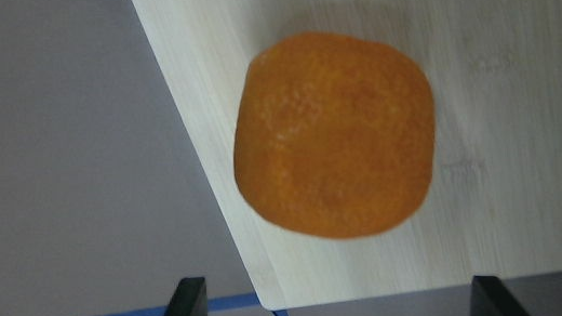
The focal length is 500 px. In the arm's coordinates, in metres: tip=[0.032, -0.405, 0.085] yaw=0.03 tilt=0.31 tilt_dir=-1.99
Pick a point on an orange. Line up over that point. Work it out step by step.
Orange: pixel (334, 137)
Going straight down, the gripper lands at: (347, 167)
Gap right in the picture ~ -0.001 m
Gap up in the picture ~ 0.050 m
Picture right, in the arm's axes = (cos(yaw), sin(yaw)) = (cos(0.03), sin(0.03)) = (1.000, 0.030)
Picture up, in the arm's axes = (-sin(yaw), cos(yaw)) = (-0.030, 1.000)
Move = gap right * picture right + gap up * picture up = -0.001 * (1.000, 0.030) + 0.050 * (-0.030, 1.000) = (-0.003, 0.050) m
Target = tip + move = (0.032, -0.405) + (-0.003, 0.050) = (0.029, -0.355) m
Distance to move = sqrt((-0.003)**2 + 0.050**2) = 0.050 m
Lined up before moving (within 0.02 m)? 0.050 >= 0.02, so no
